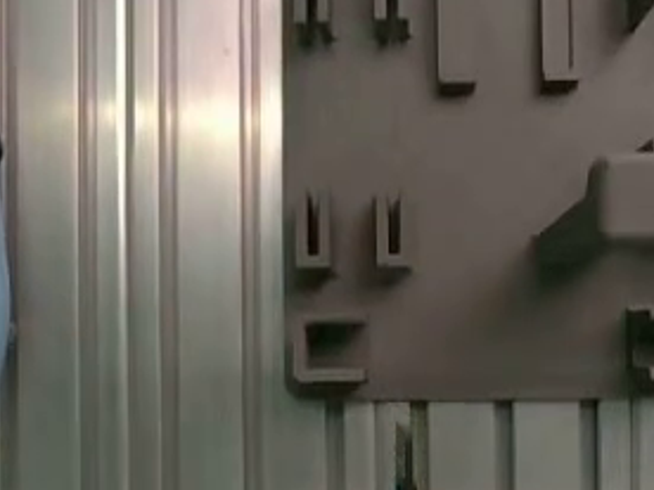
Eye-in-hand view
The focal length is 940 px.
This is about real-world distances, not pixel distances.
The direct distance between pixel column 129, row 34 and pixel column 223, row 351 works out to 16.0 cm.
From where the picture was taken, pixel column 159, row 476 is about 44.0 cm away.
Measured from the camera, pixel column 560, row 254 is 40.4 cm away.
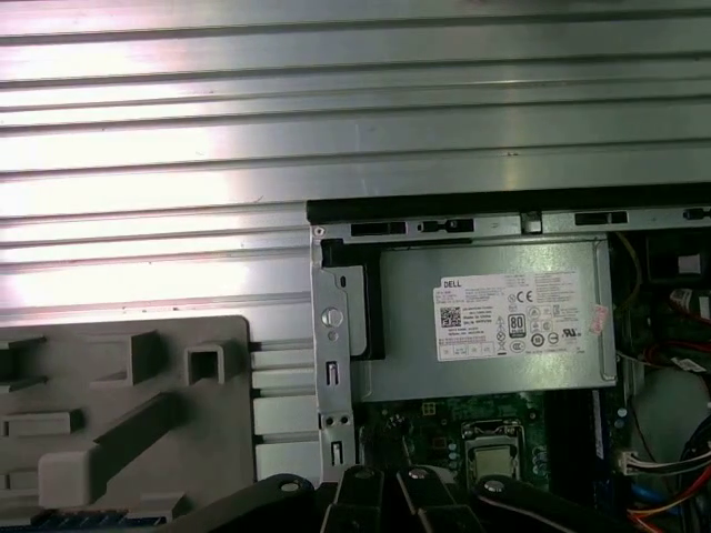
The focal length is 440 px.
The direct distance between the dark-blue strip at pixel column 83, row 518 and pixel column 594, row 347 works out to 40.2 cm.
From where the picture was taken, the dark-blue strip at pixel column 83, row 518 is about 35.4 cm away.
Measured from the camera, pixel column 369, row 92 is 38.6 cm away.
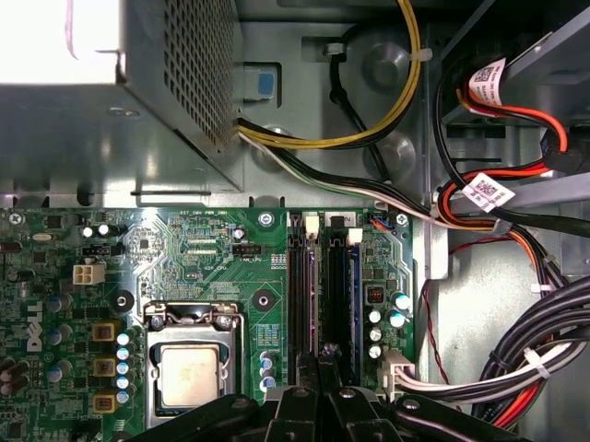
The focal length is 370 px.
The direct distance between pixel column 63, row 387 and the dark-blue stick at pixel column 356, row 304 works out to 16.1 cm.
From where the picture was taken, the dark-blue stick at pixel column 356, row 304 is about 17.6 cm away.
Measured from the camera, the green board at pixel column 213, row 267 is 19.5 cm away.
